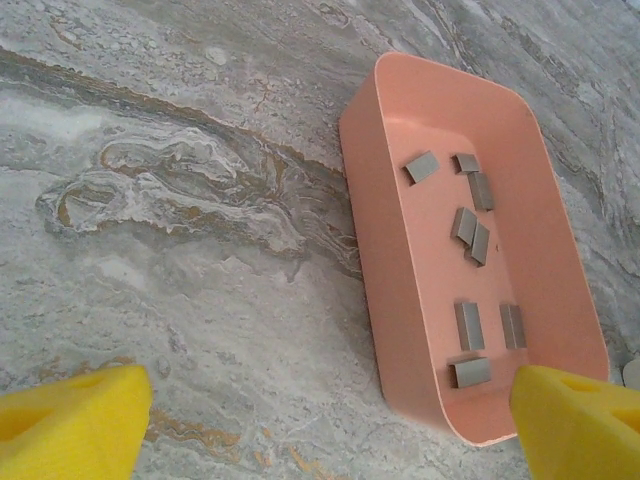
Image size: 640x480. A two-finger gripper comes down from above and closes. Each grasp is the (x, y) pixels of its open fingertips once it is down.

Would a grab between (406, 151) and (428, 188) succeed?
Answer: Yes

